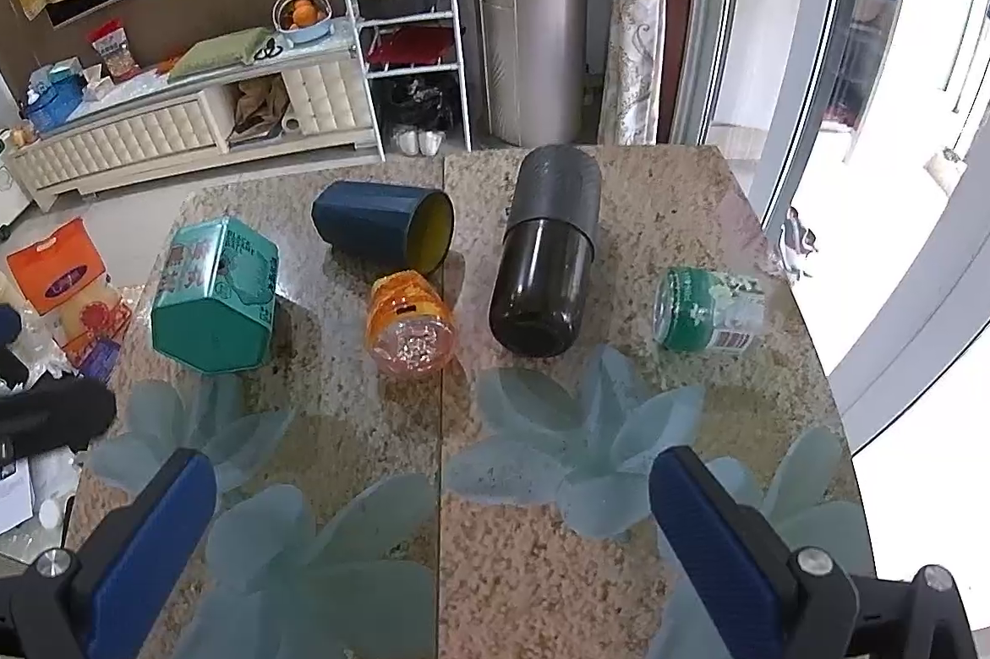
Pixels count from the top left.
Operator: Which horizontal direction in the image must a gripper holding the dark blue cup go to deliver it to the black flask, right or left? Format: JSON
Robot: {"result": "right"}
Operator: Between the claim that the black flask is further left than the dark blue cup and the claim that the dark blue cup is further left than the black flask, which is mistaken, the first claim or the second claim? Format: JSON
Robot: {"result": "the first claim"}
